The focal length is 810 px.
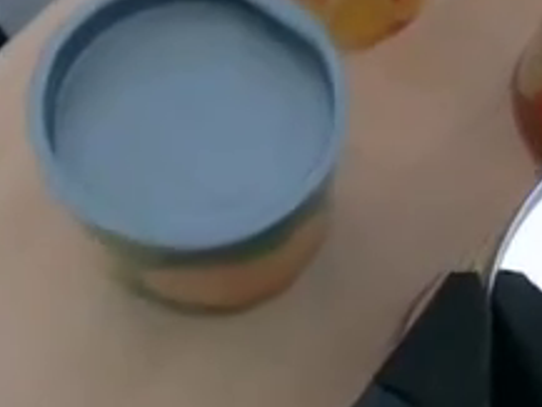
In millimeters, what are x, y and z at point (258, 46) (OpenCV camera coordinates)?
(-2, -35, 182)

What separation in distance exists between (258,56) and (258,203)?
35 millimetres

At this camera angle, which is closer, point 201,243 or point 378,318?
point 201,243

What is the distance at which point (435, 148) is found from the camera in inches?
8.98

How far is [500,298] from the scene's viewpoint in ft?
0.302

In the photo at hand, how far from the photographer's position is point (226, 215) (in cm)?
16.6

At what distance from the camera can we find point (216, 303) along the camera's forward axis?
19.9cm

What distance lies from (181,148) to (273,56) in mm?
29

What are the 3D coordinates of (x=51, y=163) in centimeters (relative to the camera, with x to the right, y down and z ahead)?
(-4.0, -0.8, 16.3)

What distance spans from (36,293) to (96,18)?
7.4 centimetres

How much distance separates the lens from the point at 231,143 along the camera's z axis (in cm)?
17.4

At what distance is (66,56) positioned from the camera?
0.176 meters

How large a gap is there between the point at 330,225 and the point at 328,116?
0.176 feet

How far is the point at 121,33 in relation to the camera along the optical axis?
0.182 meters

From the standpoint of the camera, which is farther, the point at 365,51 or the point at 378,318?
the point at 365,51

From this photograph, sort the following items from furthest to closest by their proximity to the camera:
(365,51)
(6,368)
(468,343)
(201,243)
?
(365,51), (6,368), (201,243), (468,343)

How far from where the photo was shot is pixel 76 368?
0.208 m

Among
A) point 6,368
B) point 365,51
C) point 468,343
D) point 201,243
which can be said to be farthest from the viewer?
point 365,51

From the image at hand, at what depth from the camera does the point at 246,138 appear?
0.174 metres

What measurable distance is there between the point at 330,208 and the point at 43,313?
0.075 meters

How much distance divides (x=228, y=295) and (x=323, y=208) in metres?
0.030

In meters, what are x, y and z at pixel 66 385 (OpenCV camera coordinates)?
(-0.048, 0.043, 0.207)

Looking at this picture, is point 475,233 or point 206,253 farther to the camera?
point 475,233
